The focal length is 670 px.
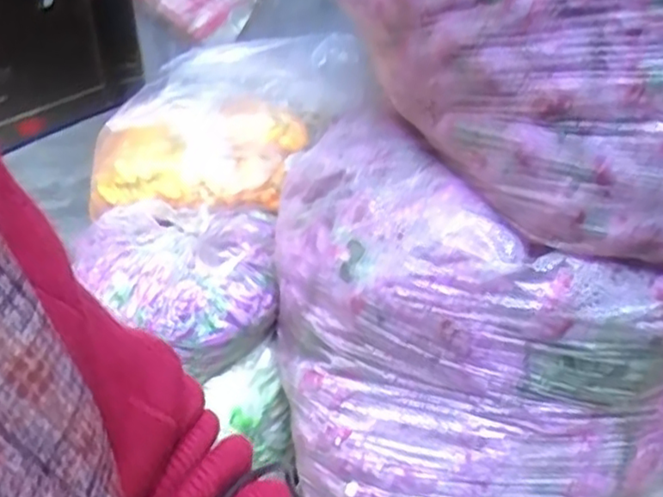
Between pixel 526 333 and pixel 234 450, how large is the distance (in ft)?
0.95

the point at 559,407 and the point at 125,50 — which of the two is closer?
the point at 559,407

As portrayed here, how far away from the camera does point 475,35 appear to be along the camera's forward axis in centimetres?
48.1

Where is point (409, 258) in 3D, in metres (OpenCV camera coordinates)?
(0.065, 0.008, 0.549)

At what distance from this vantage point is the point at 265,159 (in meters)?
0.86

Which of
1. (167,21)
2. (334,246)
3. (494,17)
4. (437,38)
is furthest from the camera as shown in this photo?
(167,21)

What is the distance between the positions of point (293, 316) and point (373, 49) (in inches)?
11.09

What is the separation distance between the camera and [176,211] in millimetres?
834

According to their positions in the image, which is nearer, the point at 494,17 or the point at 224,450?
the point at 224,450

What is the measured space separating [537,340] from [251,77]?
53.4cm

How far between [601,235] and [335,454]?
326 mm

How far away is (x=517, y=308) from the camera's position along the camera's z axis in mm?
515

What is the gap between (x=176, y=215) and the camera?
831 millimetres

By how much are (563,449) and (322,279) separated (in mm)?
262

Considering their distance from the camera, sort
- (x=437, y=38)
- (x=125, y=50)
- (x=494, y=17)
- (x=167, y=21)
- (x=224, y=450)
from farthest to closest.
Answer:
(x=125, y=50) > (x=167, y=21) > (x=437, y=38) > (x=494, y=17) > (x=224, y=450)

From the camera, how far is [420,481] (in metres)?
0.60

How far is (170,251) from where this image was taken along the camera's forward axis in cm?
76.6

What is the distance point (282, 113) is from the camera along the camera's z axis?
89.2cm

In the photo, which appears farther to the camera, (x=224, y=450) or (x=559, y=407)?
(x=559, y=407)

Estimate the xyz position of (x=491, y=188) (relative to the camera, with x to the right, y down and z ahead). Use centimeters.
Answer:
(12.8, -4.8, 53.4)

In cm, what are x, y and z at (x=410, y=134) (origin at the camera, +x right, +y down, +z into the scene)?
(7.4, -10.7, 62.4)

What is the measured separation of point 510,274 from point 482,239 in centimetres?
3.7

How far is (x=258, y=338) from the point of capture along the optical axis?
2.519 ft
